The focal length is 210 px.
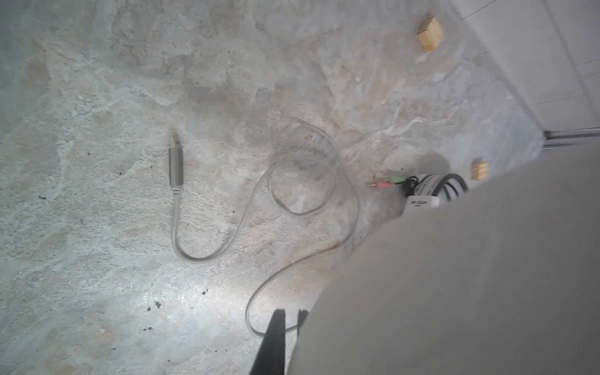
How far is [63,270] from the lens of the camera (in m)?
0.189

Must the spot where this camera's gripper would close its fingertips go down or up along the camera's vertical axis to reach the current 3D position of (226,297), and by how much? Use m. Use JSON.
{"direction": "down", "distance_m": 0.060}

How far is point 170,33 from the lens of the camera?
0.642 feet

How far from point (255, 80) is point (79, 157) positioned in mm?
176

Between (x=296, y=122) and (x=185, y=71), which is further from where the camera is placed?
(x=296, y=122)

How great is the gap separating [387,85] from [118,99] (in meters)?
0.328

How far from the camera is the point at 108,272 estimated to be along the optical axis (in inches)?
7.98

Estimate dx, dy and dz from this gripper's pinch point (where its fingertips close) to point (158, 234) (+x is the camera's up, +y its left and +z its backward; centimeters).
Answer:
(1.8, 13.4, -12.2)

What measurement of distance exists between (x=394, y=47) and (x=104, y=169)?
38.3 centimetres

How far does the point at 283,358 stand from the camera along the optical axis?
2.75 inches

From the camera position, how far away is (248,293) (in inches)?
10.47

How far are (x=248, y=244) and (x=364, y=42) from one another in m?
0.292

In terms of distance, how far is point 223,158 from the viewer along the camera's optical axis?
0.230 metres

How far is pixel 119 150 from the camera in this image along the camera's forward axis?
193 millimetres

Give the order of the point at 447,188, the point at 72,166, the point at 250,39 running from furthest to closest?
the point at 447,188 > the point at 250,39 > the point at 72,166

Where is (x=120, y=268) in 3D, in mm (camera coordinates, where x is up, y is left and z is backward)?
(-63, 166, -206)

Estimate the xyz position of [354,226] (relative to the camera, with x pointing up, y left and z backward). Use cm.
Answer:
(-3.9, -9.9, -32.1)

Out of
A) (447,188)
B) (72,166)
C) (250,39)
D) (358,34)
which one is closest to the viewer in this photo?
(72,166)

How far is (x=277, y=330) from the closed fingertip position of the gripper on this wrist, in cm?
1.7

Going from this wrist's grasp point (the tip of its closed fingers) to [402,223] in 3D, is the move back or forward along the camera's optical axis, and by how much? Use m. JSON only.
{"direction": "back", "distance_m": 0.027}

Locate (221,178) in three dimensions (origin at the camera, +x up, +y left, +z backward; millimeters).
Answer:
(21, 76, -232)

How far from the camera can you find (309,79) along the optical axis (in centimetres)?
25.7

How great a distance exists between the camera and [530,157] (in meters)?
0.519

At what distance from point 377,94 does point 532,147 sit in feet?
1.699

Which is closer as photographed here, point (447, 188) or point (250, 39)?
point (250, 39)

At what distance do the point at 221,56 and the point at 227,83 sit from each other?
0.078 ft

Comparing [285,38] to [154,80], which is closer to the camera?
[154,80]
